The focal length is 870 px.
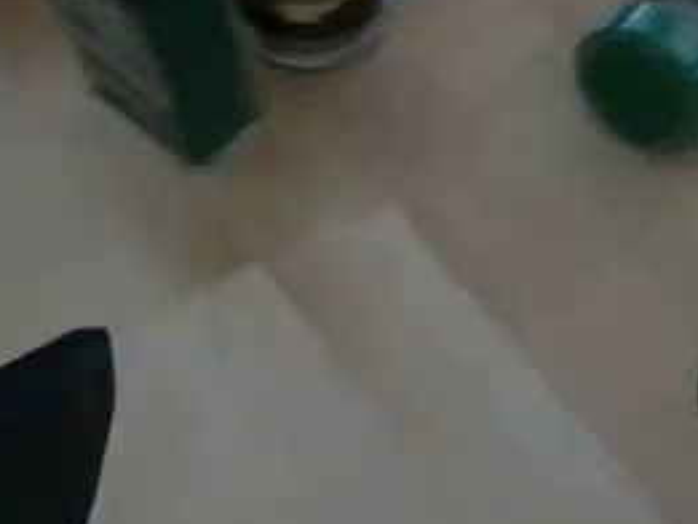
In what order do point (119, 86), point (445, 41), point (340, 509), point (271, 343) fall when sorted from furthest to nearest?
point (445, 41), point (119, 86), point (271, 343), point (340, 509)

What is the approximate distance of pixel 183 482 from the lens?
0.23 m

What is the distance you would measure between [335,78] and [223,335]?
3.91 inches

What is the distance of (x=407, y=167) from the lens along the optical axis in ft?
0.91

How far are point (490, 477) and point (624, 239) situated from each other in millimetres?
83

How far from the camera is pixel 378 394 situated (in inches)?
9.52

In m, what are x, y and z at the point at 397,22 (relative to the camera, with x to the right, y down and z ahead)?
(0.017, -0.085, 0.305)

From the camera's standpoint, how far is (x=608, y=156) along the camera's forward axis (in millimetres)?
274

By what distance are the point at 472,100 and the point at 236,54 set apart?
0.267ft

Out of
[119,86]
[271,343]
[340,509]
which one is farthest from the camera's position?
[119,86]

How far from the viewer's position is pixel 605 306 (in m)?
0.25

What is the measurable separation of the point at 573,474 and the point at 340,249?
91mm

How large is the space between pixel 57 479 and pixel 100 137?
21.7 cm

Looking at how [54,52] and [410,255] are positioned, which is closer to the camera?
[410,255]

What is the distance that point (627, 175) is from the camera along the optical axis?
0.27 m

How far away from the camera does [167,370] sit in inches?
9.80

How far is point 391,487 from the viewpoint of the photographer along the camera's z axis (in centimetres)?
23.0

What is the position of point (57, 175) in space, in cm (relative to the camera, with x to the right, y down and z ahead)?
(-9.7, -2.9, 28.3)

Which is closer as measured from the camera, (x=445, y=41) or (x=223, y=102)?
(x=223, y=102)

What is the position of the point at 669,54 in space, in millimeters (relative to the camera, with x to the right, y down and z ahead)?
(89, -58, 240)

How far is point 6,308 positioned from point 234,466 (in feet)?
0.29

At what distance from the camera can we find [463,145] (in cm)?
27.9

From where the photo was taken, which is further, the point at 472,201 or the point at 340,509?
the point at 472,201
